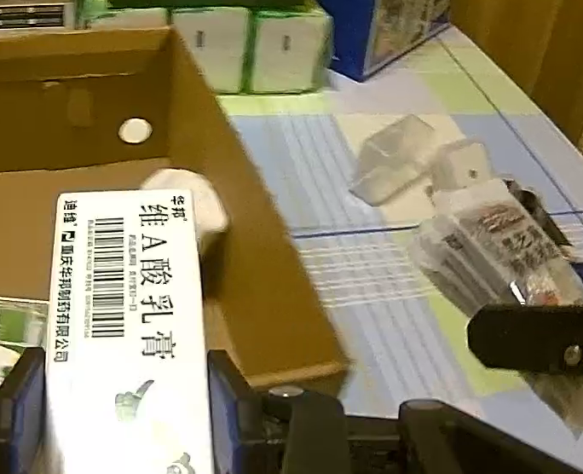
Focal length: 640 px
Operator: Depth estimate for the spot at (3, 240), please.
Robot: about 0.450m
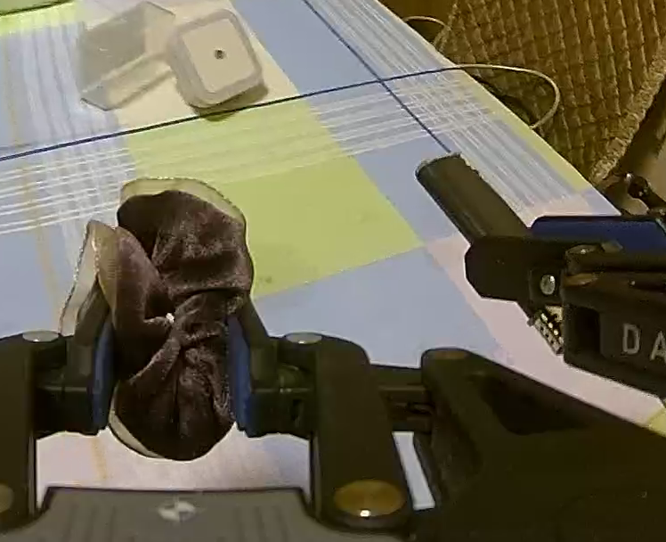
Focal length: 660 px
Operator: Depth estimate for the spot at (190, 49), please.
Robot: about 0.459m
